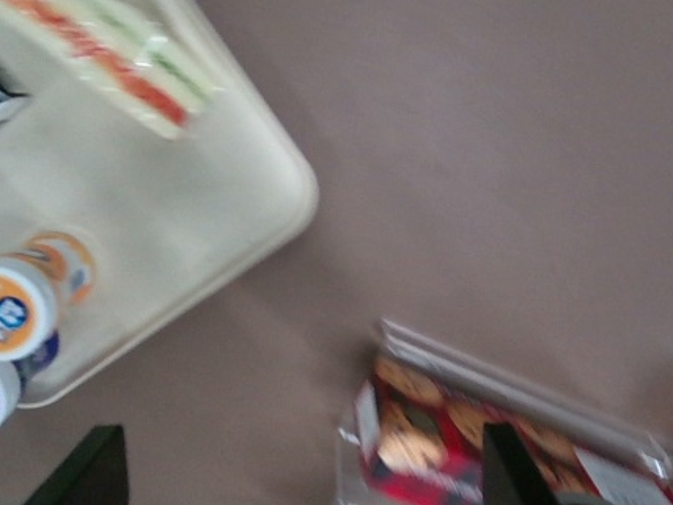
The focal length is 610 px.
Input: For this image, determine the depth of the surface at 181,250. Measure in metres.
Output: 0.404 metres
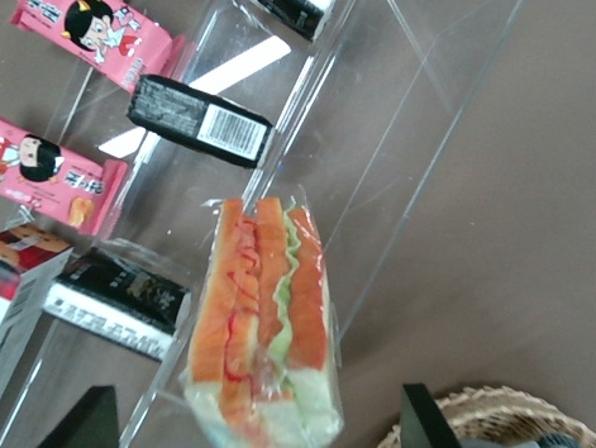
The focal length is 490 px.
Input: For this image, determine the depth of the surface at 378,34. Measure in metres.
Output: 0.390 metres
